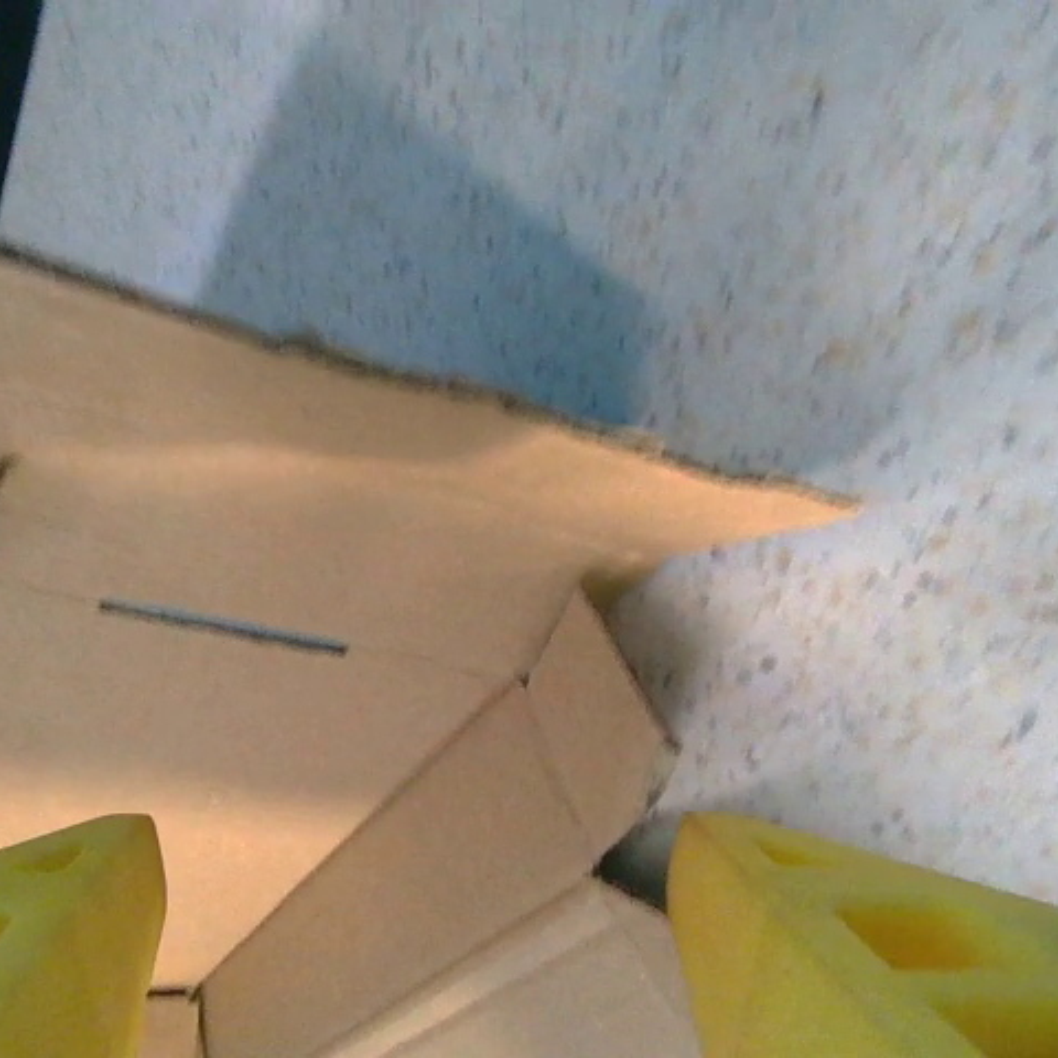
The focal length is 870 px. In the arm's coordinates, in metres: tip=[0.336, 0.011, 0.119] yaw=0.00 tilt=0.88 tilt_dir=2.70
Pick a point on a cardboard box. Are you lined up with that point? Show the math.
Cardboard box: at (195, 574)
Where the gripper would land if lowered vertically: (835, 665)
Gap right in the picture ≈ -0.091 m
Gap up in the picture ≈ 0.018 m
Picture right, in the arm's axes = (cos(yaw), sin(yaw)) = (cos(0.00), sin(0.00)) = (1.000, 0.000)
Picture up, in the arm's axes = (-sin(yaw), cos(yaw)) = (0.000, 1.000)
Move = gap right * picture right + gap up * picture up = -0.091 * (1.000, 0.000) + 0.018 * (0.000, 1.000) = (-0.091, 0.018) m
Goal = tip + move = (0.336, 0.011) + (-0.091, 0.018) = (0.245, 0.029) m
Length of the move = sqrt((-0.091)^2 + 0.018^2) = 0.093 m
Lined up (within 0.02 m)? 0.093 >= 0.02, so no
